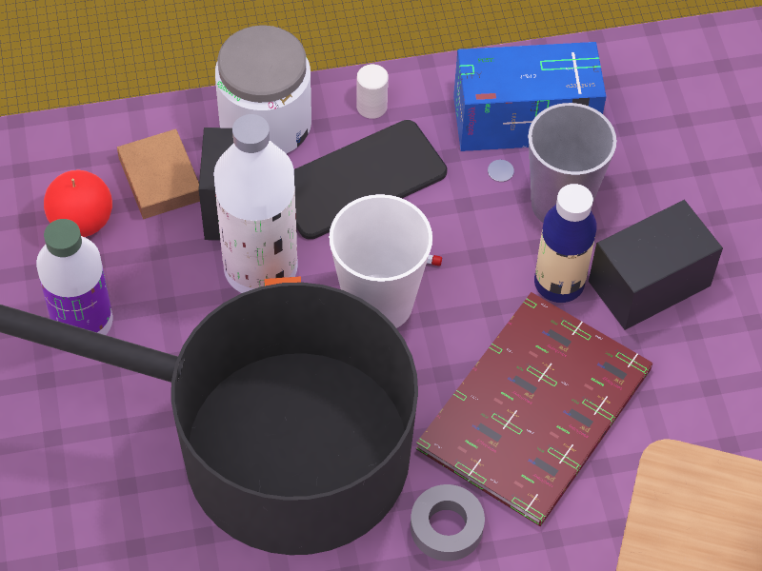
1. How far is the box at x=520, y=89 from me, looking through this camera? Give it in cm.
About 172 centimetres from the camera.
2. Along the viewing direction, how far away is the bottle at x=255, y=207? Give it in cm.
Around 156 centimetres.
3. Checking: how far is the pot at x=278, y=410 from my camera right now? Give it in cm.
It's about 162 centimetres away.
